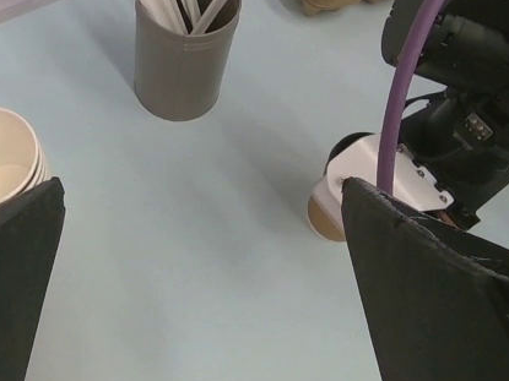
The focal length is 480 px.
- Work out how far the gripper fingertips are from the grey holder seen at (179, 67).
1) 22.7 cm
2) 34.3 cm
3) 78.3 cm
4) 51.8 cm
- 2
